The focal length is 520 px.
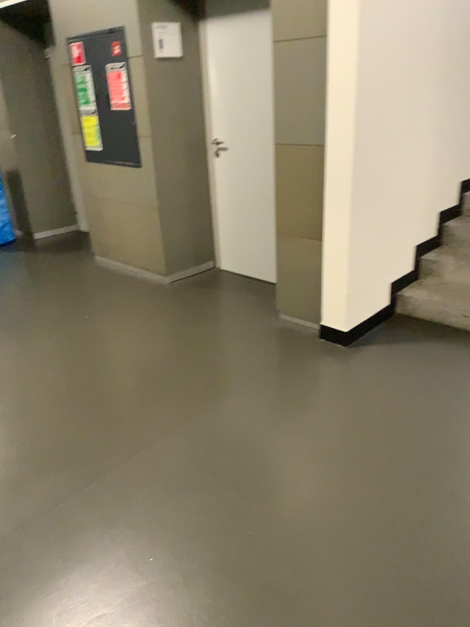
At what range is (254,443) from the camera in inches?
86.3

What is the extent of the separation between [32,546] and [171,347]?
1424 mm

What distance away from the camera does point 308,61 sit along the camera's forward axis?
2611mm

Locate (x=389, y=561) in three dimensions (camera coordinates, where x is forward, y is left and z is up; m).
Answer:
(1.64, -0.49, -0.80)

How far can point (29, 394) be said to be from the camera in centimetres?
261

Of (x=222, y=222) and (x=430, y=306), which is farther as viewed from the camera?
(x=222, y=222)

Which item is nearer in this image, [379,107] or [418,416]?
[418,416]

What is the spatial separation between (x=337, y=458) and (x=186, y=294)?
2013mm

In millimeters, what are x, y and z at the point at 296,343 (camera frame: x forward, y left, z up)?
(3000, -360, -210)

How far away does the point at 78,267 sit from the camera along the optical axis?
14.6ft

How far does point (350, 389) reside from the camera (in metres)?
2.53

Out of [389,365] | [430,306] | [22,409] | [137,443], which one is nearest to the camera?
[137,443]

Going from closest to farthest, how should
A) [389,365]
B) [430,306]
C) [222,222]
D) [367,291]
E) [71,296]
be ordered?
[389,365] → [367,291] → [430,306] → [71,296] → [222,222]

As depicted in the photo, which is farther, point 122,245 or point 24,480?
point 122,245

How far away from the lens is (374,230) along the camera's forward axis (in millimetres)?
2768

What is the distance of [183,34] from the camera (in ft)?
11.5

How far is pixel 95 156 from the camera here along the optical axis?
4301 mm

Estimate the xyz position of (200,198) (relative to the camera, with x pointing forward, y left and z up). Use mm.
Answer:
(3988, 256, 832)

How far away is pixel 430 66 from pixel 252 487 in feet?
7.68

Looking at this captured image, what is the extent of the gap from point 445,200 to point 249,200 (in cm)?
137

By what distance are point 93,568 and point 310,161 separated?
218cm

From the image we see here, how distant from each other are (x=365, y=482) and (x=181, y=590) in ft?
2.55

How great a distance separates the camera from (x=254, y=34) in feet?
11.2
